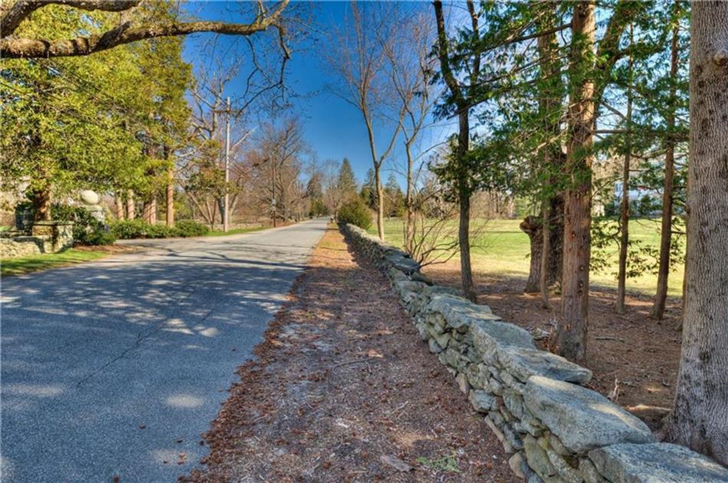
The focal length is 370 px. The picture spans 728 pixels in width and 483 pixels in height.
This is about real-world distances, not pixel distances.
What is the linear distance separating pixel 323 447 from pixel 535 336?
11.8 feet

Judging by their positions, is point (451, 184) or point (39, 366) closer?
point (39, 366)

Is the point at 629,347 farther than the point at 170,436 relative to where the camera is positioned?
Yes

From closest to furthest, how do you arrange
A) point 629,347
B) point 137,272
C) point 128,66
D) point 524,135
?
point 524,135 → point 629,347 → point 137,272 → point 128,66

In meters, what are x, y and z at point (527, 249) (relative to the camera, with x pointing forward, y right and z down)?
(20.42, 9.13, 0.42)

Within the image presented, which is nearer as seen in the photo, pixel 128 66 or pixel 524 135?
pixel 524 135

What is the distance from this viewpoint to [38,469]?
2.15m

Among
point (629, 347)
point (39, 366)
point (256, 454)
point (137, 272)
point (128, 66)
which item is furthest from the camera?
point (128, 66)

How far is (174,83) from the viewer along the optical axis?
17297 millimetres

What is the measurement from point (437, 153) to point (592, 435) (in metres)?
6.41

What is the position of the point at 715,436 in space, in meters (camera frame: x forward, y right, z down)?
(2.20, 2.11, 1.17)

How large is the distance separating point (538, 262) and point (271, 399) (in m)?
6.71

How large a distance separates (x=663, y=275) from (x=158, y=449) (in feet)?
24.6

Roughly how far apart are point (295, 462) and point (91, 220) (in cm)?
1591

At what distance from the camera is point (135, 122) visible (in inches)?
490

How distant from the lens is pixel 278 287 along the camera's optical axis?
7.77 m

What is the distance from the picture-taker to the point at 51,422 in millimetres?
2627

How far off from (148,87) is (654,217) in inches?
714

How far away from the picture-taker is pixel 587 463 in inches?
68.1

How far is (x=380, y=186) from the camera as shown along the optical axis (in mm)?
14000

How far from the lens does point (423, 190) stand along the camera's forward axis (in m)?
8.91

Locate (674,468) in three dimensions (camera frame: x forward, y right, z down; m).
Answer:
(1.47, 1.25, 0.92)

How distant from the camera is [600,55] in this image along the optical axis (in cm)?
366
